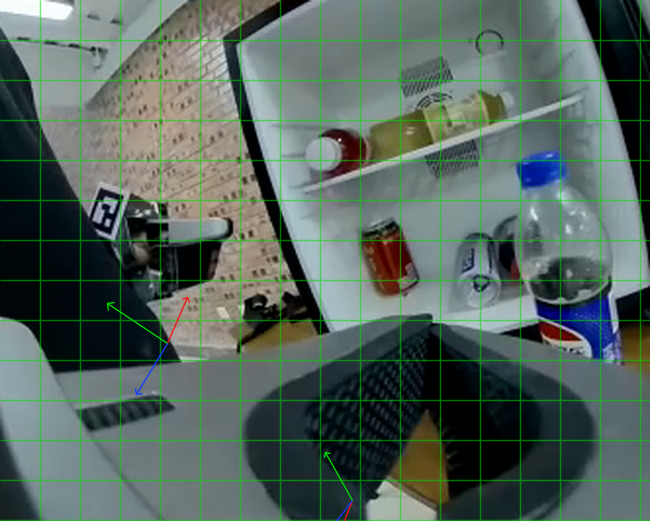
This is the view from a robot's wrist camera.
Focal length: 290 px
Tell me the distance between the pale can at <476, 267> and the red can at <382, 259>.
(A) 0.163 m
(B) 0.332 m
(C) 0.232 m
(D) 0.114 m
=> A
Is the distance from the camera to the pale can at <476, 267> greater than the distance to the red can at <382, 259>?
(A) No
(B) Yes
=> A
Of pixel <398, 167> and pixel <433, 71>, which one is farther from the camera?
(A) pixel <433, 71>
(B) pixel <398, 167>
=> B
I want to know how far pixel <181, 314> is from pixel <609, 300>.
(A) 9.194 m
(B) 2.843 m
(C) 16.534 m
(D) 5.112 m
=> B
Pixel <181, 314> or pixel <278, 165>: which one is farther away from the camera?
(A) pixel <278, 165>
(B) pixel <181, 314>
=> B
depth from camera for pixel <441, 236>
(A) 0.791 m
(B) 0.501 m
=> B
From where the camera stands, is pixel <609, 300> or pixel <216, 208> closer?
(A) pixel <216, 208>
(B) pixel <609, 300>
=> B
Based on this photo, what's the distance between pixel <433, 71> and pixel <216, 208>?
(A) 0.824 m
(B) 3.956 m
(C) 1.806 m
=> C
